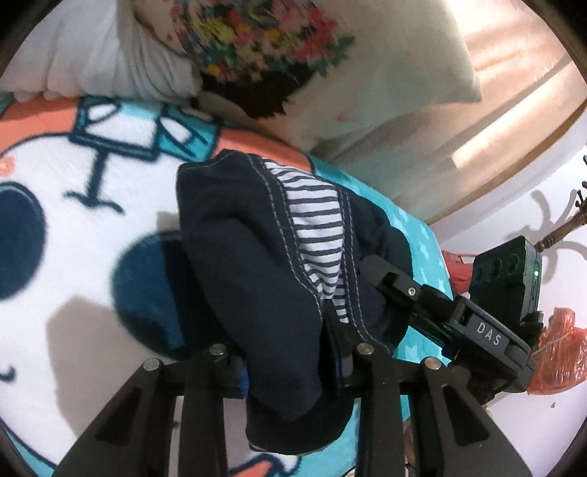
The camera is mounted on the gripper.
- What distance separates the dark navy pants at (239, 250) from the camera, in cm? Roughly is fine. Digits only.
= 9
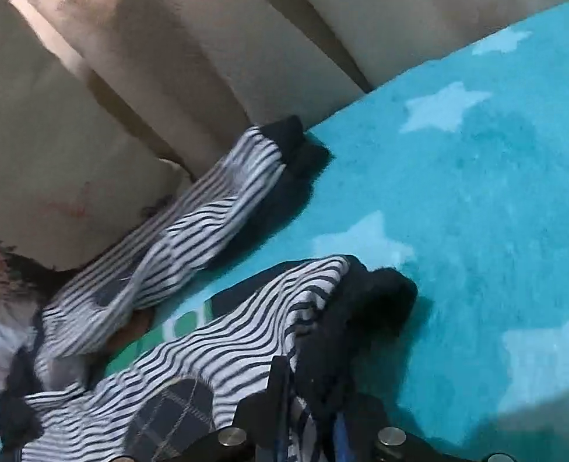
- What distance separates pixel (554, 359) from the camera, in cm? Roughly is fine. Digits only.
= 10
